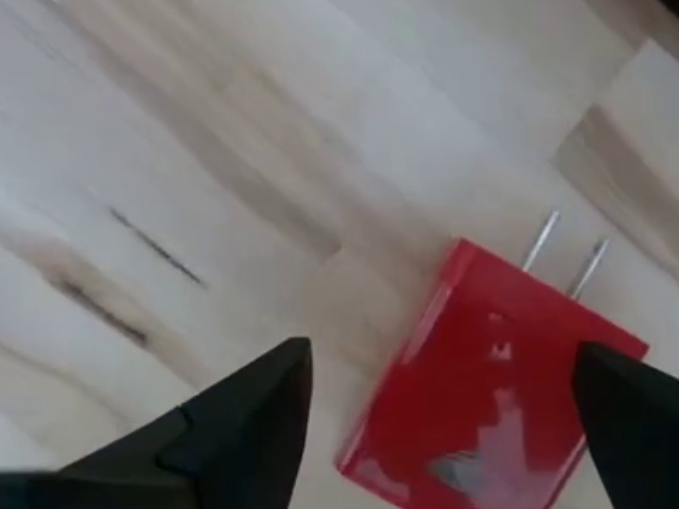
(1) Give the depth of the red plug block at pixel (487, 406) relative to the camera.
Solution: 12.3 cm
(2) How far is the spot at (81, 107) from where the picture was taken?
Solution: 15.0 cm
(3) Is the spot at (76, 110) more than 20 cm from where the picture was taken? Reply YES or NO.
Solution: NO
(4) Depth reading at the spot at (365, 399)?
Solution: 14.5 cm
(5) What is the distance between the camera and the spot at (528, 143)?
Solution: 14.0 cm
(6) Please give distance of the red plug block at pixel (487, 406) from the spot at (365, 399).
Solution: 3.5 cm
